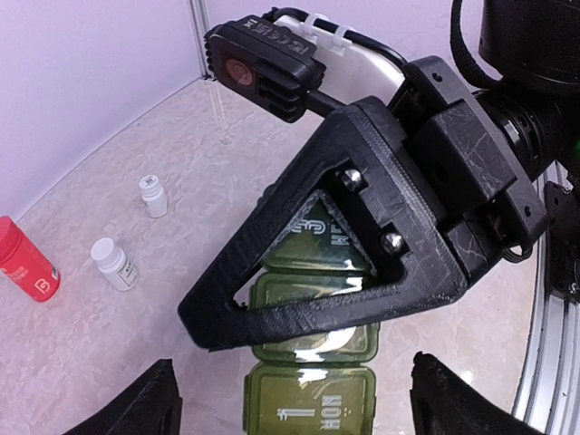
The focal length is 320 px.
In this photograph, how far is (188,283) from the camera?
1.044 feet

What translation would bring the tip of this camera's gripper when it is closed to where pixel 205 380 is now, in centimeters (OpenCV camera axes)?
(-7.7, 9.1, 15.6)

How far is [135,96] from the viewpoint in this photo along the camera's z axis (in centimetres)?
58.2

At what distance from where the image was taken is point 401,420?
21.4 centimetres

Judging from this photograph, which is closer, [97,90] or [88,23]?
[88,23]

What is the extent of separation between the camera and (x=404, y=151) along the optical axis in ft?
0.284

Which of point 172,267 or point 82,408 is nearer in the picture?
point 82,408

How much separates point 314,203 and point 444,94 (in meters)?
0.051

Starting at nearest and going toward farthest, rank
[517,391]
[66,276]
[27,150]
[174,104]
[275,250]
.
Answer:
[275,250] → [517,391] → [66,276] → [27,150] → [174,104]

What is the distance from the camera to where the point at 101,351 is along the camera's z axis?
0.267 meters

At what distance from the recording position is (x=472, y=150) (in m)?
0.072

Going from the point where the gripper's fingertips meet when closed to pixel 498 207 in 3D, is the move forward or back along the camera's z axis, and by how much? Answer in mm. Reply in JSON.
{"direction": "back", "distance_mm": 19}

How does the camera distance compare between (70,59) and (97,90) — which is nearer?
(70,59)

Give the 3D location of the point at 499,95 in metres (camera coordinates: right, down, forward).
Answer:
(0.095, -0.056, 0.117)

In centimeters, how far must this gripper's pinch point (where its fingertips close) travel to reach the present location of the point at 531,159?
12.9

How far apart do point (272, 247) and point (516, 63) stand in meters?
0.124

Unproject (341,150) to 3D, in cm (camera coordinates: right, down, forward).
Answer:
(1.4, -1.9, 8.7)

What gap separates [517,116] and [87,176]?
566mm

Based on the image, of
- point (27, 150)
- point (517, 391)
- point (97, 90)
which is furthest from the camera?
point (97, 90)

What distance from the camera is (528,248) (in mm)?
71

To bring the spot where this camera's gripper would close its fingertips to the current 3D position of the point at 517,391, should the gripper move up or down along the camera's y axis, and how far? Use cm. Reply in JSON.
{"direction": "down", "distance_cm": 10.6}

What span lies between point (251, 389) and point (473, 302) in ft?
0.895

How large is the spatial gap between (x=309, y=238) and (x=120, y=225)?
14.38 inches

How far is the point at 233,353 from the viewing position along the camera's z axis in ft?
0.872

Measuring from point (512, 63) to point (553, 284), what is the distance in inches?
11.34

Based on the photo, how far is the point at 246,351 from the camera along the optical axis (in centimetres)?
26.7

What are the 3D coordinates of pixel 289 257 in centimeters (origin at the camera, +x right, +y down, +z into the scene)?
(0.0, 1.2, 9.7)
